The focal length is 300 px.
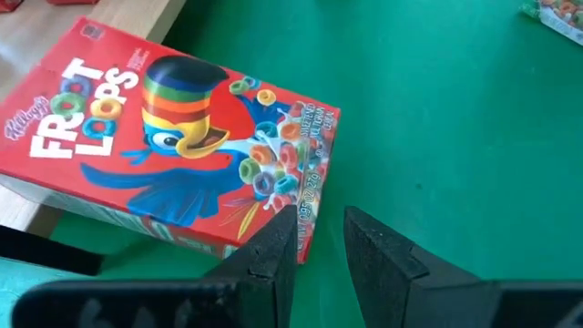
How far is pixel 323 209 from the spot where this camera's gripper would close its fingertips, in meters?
0.043

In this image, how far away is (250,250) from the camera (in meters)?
0.071

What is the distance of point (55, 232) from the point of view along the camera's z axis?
0.556ft

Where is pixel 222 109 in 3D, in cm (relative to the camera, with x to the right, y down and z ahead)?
(-3.0, -2.4, 12.3)

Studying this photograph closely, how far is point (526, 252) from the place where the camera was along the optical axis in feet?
0.417

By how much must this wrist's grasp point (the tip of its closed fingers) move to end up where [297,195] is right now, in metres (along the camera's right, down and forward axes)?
(-0.009, -0.008, 0.006)

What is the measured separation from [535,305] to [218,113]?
11.3 cm

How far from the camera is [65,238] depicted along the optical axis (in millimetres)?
167

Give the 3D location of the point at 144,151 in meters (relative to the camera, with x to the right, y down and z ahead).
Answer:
(-0.055, -0.006, 0.109)

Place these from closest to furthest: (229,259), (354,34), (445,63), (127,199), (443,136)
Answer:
(229,259), (127,199), (443,136), (445,63), (354,34)

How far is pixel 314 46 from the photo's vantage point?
0.216 meters

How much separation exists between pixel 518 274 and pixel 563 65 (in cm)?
13.5

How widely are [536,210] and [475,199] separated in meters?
0.026

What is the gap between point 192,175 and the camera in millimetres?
109

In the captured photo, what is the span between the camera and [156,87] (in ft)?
0.394

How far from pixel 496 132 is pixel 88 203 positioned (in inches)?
7.61

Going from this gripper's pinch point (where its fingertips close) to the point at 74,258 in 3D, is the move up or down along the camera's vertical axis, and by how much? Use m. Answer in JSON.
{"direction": "down", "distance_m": 0.026}

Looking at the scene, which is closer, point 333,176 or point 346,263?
point 346,263

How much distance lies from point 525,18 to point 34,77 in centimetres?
27.8

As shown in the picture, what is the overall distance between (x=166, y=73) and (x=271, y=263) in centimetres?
9.8

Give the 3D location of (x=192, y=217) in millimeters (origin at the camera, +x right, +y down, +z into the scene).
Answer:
(-36, 18, 103)

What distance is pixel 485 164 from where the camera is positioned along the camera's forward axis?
0.494 feet

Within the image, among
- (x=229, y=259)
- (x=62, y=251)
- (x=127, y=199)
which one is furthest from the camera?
(x=62, y=251)

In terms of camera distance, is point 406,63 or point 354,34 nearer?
point 406,63

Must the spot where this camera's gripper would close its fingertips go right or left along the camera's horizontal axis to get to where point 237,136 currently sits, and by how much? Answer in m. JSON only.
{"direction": "left", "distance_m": 0.033}

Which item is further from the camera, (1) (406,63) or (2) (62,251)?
(1) (406,63)

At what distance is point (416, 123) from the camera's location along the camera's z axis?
0.169m
